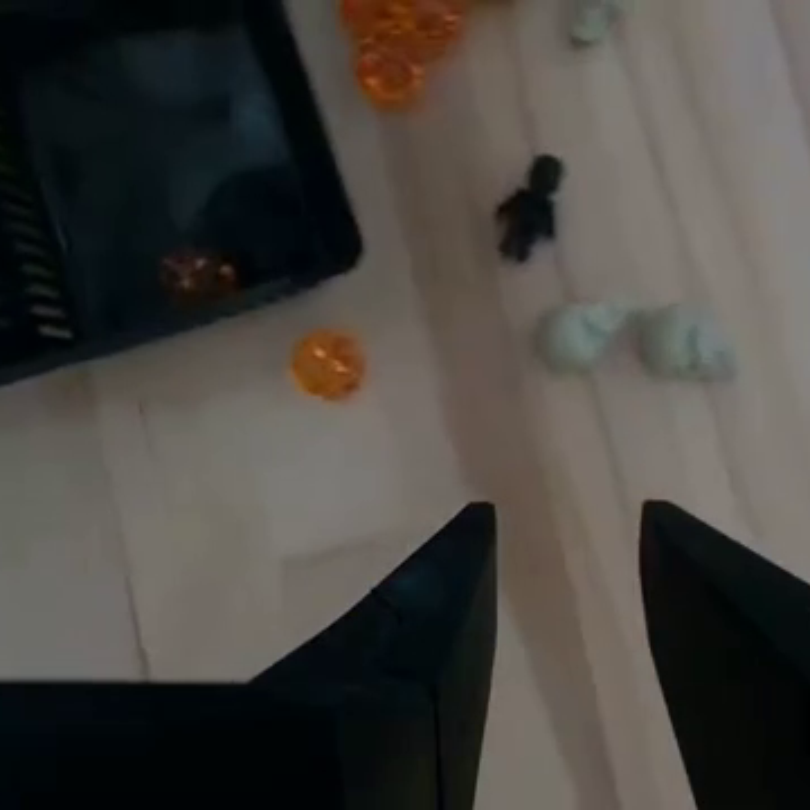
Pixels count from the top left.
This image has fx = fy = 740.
The horizontal direction the translucent orange bead-like pumpkin at (331,363) must move in the image to reach the black spider at (525,212) is right.
Vertical direction of the translucent orange bead-like pumpkin at (331,363) from the black spider at (525,212) in the frame: down
